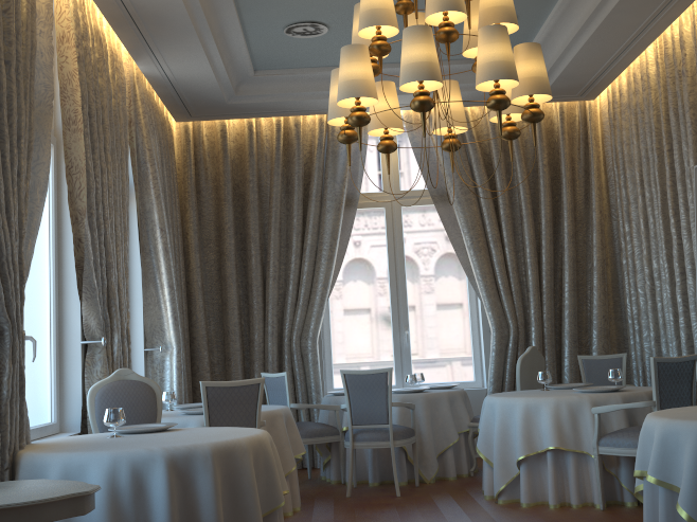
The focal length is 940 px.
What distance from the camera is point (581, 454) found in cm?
734

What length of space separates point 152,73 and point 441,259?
379 inches

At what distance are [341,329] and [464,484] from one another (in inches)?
353

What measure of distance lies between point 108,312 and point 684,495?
453 cm

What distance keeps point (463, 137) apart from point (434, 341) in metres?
7.09

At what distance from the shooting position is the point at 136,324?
9618 millimetres

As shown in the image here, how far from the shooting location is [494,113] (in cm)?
632

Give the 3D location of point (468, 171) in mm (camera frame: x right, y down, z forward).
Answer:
(1401, -1053, 10955)

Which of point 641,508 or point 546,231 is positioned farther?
point 546,231

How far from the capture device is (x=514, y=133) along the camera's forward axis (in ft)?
20.7

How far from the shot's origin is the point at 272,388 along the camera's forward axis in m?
9.28

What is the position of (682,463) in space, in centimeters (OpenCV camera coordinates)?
(165, 100, 472)

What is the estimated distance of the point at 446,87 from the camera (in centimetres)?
659

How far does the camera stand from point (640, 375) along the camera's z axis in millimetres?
10278

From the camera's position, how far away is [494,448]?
7.68m

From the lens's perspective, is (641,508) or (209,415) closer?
(209,415)

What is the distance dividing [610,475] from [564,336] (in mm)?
3522

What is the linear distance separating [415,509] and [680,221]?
372 centimetres

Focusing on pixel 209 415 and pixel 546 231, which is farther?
pixel 546 231

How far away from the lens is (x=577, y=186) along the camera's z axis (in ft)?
36.7

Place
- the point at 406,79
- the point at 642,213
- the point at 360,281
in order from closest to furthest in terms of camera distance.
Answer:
the point at 406,79 < the point at 642,213 < the point at 360,281

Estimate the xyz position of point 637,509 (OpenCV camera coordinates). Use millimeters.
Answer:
(2118, 1824, 7035)

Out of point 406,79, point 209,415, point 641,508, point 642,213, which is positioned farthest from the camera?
point 642,213
